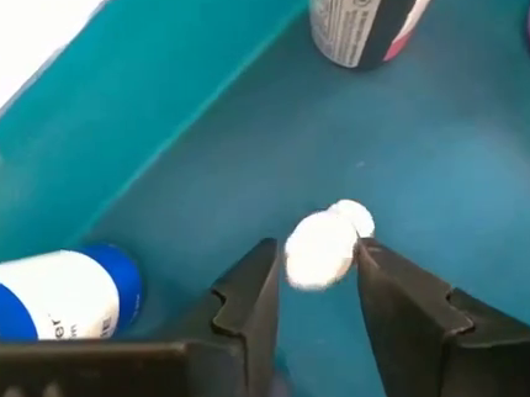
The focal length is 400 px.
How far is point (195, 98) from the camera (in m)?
0.136
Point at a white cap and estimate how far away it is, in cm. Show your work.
Location: (322, 239)
Edges: (299, 224), (351, 262)
Size in pixels = √((351 − 299)² + (262 − 224)²) = 64 px
Physical size ≈ 1.8 cm
Depth = focal length × physical size ÷ size in pixels = 400 × 1.8 ÷ 64 = 11.2 cm
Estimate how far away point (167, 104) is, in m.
0.124
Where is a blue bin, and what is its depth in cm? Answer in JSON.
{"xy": [501, 158], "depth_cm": 13.8}
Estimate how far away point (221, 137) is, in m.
0.144
